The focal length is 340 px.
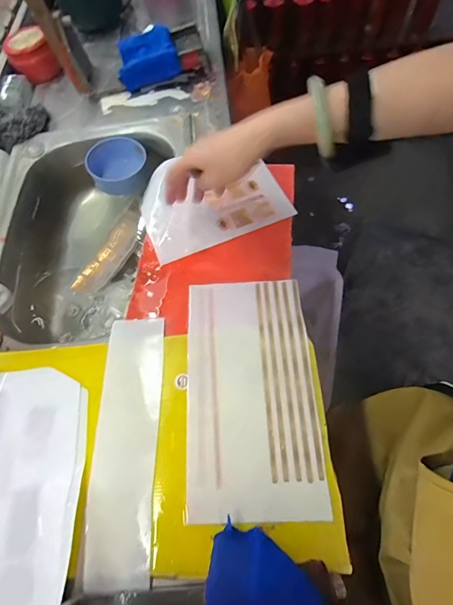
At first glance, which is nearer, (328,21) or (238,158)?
(238,158)

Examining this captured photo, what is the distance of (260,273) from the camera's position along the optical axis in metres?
0.456

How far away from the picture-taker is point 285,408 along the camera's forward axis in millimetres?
375

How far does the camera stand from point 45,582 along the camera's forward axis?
1.080 ft

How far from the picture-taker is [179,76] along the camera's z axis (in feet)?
2.315

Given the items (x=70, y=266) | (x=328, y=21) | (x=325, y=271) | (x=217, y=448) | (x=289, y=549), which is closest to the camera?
(x=289, y=549)

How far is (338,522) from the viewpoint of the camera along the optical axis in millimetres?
319

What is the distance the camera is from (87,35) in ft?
2.684

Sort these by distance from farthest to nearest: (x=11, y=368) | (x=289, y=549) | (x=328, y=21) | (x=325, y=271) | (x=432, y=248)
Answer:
(x=328, y=21)
(x=432, y=248)
(x=325, y=271)
(x=11, y=368)
(x=289, y=549)

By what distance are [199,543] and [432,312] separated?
1.037 metres

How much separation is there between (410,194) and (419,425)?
3.722 feet

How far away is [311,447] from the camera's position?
35.3 cm

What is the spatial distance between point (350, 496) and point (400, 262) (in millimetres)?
955

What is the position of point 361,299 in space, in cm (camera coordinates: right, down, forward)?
(44.4, -1.0, 110.3)

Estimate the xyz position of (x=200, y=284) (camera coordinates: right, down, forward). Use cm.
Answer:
(-3.5, -2.4, 45.5)

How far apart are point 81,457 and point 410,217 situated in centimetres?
142.7

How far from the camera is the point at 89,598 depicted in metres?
0.312

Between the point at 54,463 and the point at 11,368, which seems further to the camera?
the point at 11,368

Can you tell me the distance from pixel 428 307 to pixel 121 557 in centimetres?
109.2

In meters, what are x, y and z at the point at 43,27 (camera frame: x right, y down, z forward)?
(-0.320, -0.481, 0.587)

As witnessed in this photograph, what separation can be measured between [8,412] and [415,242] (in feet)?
4.198

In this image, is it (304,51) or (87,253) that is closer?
(87,253)

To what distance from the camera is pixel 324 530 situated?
1.040 ft
